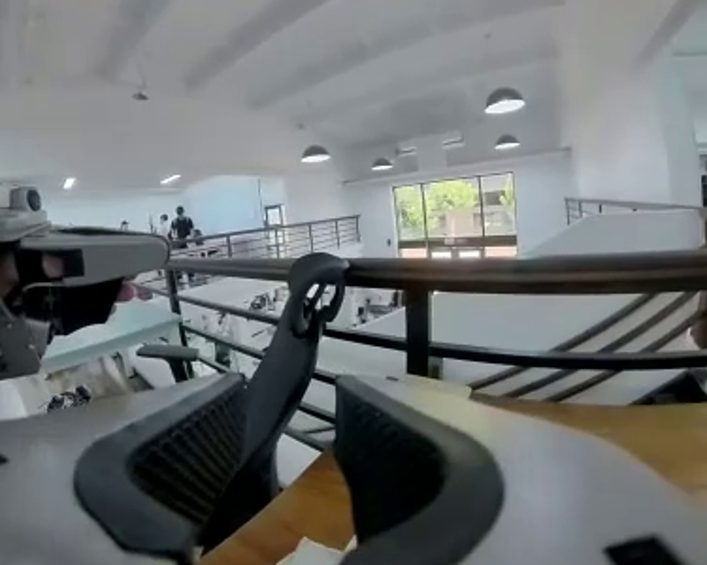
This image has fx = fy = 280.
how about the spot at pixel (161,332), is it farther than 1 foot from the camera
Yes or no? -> yes
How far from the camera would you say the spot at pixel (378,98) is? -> 14.9 feet
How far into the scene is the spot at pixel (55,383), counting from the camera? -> 5.0 feet
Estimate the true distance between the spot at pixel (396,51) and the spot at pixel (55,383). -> 18.1 feet
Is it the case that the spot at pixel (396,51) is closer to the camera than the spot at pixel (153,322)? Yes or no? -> no
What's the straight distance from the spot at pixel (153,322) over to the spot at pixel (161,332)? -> 0.2 feet
